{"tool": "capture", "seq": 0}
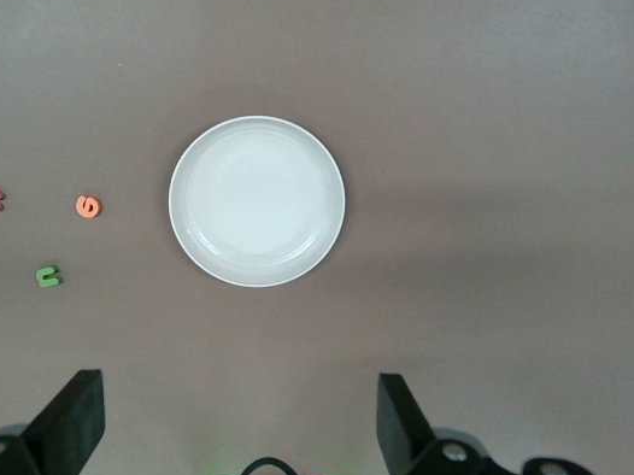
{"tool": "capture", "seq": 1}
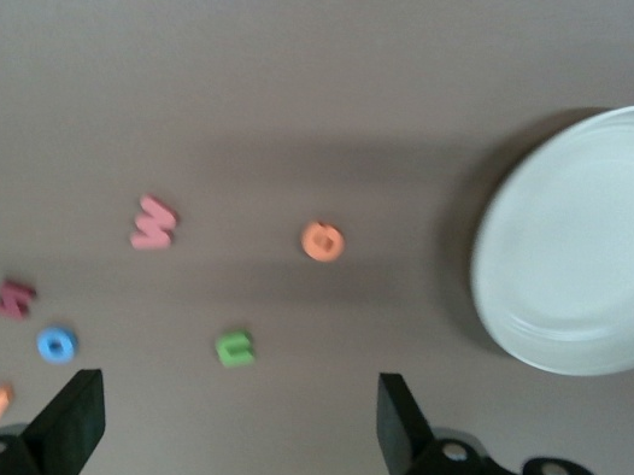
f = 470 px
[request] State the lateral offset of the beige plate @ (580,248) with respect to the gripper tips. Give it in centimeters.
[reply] right: 23.2 centimetres
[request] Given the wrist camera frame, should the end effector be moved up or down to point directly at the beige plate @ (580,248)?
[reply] up
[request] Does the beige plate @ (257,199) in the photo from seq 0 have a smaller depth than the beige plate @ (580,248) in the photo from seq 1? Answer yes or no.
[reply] no
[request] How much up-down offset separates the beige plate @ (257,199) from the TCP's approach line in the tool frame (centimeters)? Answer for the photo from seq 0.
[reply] up: 3.2 centimetres
